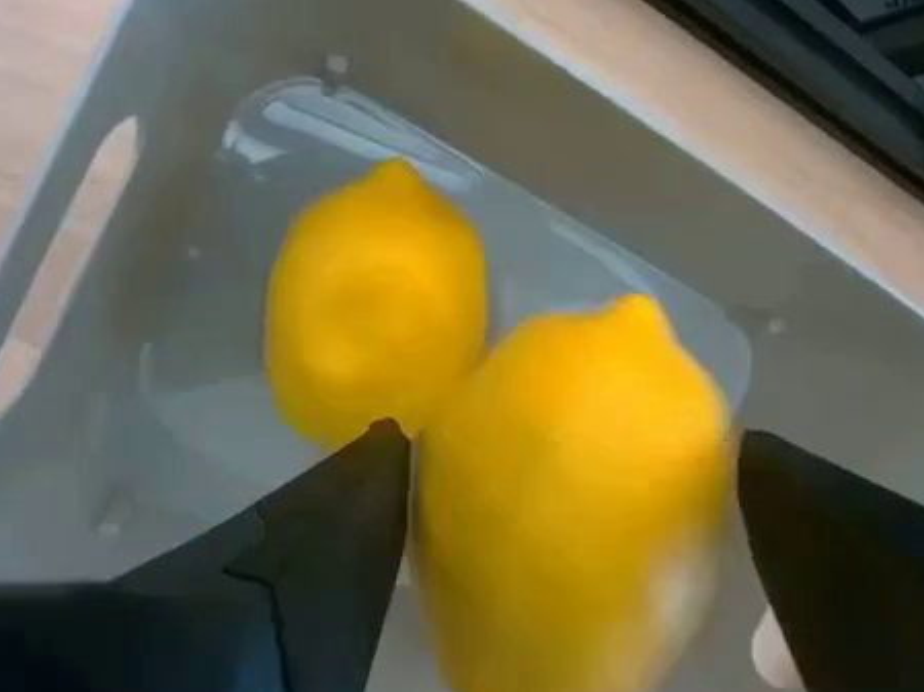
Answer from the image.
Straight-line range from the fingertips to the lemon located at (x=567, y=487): 1.6 cm.
